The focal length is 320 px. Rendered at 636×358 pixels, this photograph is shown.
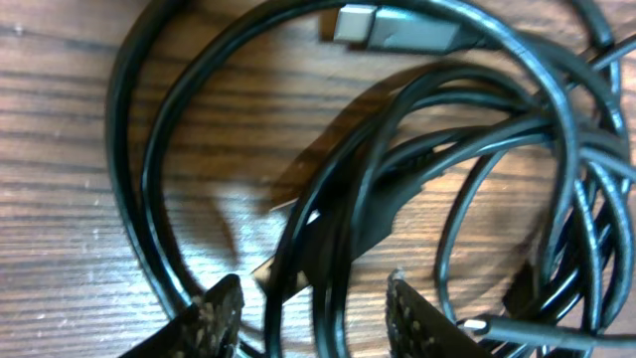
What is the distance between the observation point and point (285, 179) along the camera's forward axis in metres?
0.095

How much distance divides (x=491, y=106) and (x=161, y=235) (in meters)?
0.104

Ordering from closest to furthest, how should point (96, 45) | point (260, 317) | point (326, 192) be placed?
1. point (96, 45)
2. point (326, 192)
3. point (260, 317)

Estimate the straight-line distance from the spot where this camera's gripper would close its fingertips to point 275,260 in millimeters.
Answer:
16

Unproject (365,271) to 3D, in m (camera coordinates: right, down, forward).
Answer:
(0.017, 0.034, 0.118)

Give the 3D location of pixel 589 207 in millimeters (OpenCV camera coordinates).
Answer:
(90, 9, 106)

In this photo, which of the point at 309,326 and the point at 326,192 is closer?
the point at 326,192

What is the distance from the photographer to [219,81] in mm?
80

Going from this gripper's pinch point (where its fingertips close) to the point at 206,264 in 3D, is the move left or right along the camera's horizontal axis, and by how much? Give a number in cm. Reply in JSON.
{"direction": "left", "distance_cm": 3.5}

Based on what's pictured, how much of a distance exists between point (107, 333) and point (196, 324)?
0.064m

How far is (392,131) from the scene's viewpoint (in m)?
0.086

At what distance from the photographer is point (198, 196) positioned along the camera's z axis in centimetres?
9.2

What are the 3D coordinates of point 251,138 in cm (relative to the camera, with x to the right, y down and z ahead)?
(-1.8, -1.1, 8.8)

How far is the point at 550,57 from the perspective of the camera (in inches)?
3.56

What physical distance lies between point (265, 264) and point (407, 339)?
5.0 centimetres

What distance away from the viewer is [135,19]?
71 millimetres

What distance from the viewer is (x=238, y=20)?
75mm

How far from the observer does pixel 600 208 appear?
110 mm

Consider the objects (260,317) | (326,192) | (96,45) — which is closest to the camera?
(96,45)

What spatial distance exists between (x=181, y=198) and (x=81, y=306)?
0.160 ft

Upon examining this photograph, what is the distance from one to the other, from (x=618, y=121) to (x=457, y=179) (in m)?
0.053

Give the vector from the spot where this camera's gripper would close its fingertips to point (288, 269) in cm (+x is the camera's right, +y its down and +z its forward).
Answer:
(-0.8, -0.7, 0.0)

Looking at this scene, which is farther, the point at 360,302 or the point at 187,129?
the point at 360,302

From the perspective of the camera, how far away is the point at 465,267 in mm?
129

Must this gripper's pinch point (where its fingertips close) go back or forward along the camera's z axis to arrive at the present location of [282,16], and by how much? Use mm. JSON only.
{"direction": "back", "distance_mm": 19}

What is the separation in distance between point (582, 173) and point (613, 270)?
0.038 metres

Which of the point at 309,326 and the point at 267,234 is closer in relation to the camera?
the point at 267,234
